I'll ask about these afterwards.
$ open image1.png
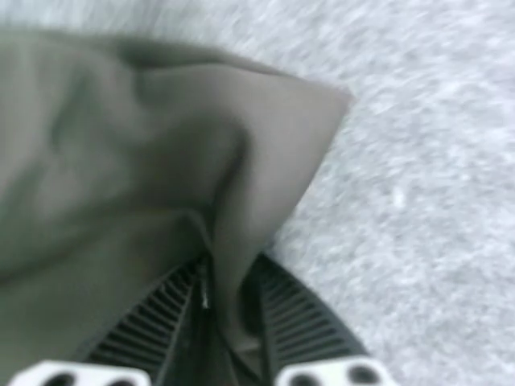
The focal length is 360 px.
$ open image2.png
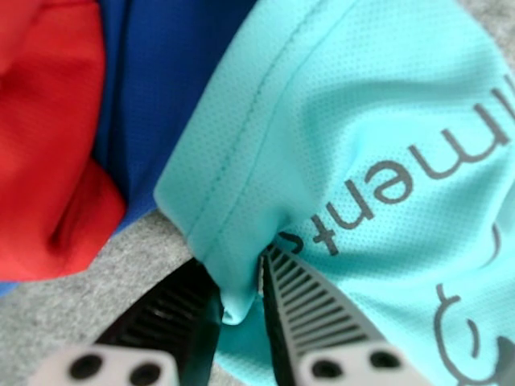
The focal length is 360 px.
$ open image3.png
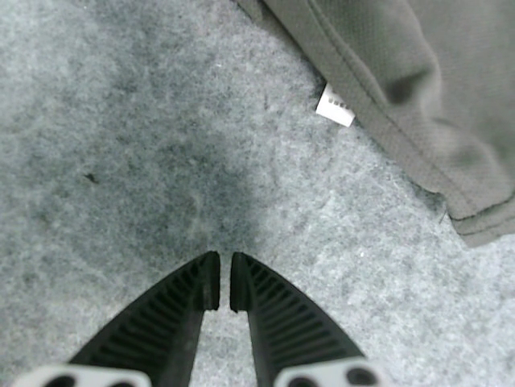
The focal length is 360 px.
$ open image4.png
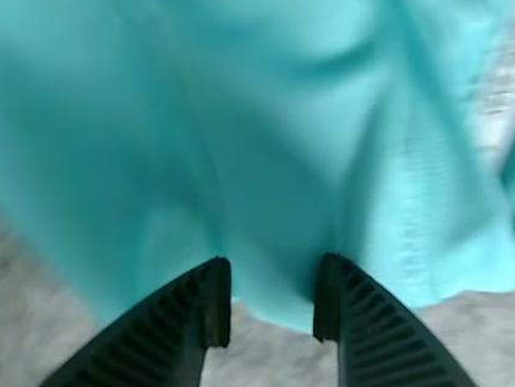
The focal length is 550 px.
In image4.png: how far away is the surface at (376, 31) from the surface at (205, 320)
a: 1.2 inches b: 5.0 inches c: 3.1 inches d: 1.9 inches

c

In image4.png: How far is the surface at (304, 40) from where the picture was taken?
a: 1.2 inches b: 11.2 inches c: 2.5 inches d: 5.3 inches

d

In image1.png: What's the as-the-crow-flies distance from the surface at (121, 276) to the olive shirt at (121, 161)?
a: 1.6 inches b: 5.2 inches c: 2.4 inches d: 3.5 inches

a

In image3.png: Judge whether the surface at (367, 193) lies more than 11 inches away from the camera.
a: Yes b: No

b

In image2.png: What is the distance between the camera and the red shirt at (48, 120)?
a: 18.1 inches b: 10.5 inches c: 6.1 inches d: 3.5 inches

d

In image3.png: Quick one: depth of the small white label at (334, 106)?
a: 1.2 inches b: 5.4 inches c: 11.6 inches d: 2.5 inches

b

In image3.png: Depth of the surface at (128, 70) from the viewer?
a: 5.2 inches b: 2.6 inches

a

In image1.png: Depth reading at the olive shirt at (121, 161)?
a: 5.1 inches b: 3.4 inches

a

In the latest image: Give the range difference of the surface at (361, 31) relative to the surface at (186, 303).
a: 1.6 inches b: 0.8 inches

b

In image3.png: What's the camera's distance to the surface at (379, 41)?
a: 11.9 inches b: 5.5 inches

b

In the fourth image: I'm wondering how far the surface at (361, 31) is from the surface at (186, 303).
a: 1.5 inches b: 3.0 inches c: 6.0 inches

b

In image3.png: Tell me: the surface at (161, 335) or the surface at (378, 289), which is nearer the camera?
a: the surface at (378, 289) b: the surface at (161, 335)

b

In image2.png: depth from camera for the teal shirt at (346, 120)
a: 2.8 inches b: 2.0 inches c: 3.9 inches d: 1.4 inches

c

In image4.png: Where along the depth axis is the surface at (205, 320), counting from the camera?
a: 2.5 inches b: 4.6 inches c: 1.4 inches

b

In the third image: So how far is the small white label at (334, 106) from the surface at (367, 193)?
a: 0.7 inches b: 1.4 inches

b

